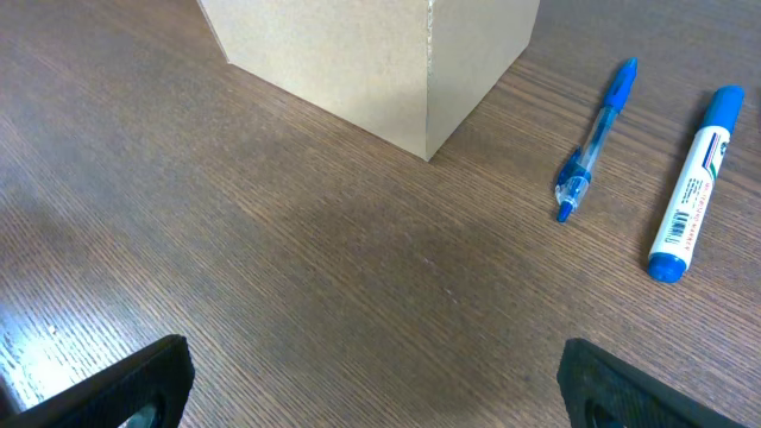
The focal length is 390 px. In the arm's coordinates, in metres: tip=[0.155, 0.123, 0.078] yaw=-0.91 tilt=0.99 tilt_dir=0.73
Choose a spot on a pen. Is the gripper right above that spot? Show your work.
Pen: pixel (574, 177)
Going straight down, the gripper lands at: (397, 398)
Offset right in the image ≈ 0.101 m
Offset up in the image ≈ 0.110 m
Image right, in the arm's axes = (cos(yaw), sin(yaw)) = (cos(-0.91), sin(-0.91)) = (0.614, -0.790)
Image up, in the arm's axes = (-sin(yaw), cos(yaw)) = (0.790, 0.614)
Move = offset right · image right + offset up · image up = 0.101 · (0.614, -0.790) + 0.110 · (0.790, 0.614) = (0.149, -0.012) m
New position = tip + move = (0.155, 0.123) + (0.149, -0.012) = (0.304, 0.111) m
Distance to move = √(0.149² + (-0.012)²) = 0.149 m
Lined up (within 0.02 m)? 0.149 ≥ 0.02, so no
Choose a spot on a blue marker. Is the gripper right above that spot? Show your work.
Blue marker: pixel (670, 253)
Going straight down, the gripper lands at: (397, 398)
Offset right in the image ≈ 0.129 m
Offset up in the image ≈ 0.058 m
Image right, in the arm's axes = (cos(yaw), sin(yaw)) = (cos(-0.91), sin(-0.91)) = (0.614, -0.790)
Image up, in the arm's axes = (-sin(yaw), cos(yaw)) = (0.790, 0.614)
Move = offset right · image right + offset up · image up = 0.129 · (0.614, -0.790) + 0.058 · (0.790, 0.614) = (0.125, -0.066) m
New position = tip + move = (0.155, 0.123) + (0.125, -0.066) = (0.280, 0.057) m
Distance to move = √(0.125² + (-0.066)²) = 0.141 m
Lined up (within 0.02 m)? 0.141 ≥ 0.02, so no
